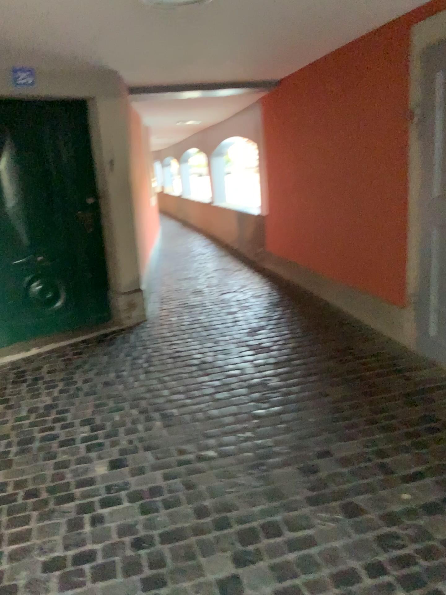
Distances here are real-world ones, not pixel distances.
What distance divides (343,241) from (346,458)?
229cm

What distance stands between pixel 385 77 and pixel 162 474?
2.83 meters

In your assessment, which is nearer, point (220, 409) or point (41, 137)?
point (220, 409)

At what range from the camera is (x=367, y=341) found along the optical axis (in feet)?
11.6

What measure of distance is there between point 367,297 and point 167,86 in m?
2.71

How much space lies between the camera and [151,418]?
8.81 ft

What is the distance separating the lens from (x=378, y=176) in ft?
11.4

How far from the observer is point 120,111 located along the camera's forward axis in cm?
414

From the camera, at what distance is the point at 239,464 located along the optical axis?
2.22 meters

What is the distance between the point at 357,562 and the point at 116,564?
32.7 inches

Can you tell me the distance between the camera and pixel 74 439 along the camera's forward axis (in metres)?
2.52

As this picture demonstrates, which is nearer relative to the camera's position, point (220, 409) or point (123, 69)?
point (220, 409)

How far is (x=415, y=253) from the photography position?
126 inches

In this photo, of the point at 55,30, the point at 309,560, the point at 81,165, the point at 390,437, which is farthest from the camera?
the point at 81,165

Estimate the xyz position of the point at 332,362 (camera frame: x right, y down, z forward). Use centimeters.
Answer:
(73, 47, 322)

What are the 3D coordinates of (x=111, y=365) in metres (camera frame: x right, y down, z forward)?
(-0.78, 0.52, 3.47)

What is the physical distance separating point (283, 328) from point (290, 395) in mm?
1133

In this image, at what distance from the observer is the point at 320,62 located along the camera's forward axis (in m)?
4.12

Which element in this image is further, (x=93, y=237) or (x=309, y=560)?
(x=93, y=237)

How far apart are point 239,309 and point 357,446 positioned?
2.28 m

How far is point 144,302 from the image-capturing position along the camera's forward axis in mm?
4820

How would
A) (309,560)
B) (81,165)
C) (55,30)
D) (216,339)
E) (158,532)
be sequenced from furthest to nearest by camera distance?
1. (81,165)
2. (216,339)
3. (55,30)
4. (158,532)
5. (309,560)

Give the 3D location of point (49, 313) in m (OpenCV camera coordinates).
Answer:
(-1.44, 0.19, 4.07)
